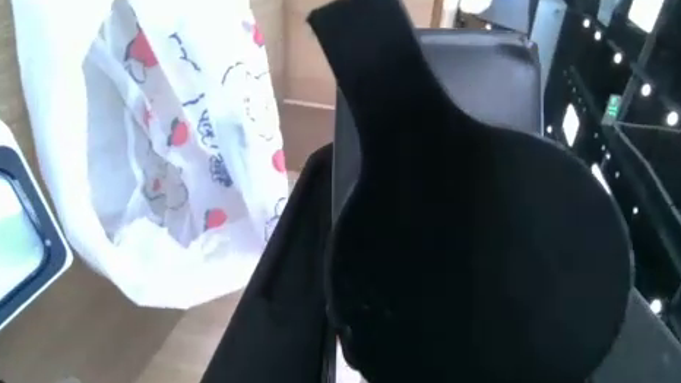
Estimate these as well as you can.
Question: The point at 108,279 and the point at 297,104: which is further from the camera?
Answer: point at 297,104

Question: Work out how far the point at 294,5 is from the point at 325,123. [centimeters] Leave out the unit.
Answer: 19.8

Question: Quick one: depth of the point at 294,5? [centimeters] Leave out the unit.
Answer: 77.1

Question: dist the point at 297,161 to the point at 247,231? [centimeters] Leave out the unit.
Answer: 39.5

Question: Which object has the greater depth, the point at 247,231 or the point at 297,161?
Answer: point at 297,161

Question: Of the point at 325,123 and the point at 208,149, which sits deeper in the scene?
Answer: point at 325,123

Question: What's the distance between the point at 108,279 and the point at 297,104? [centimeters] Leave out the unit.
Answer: 47.7

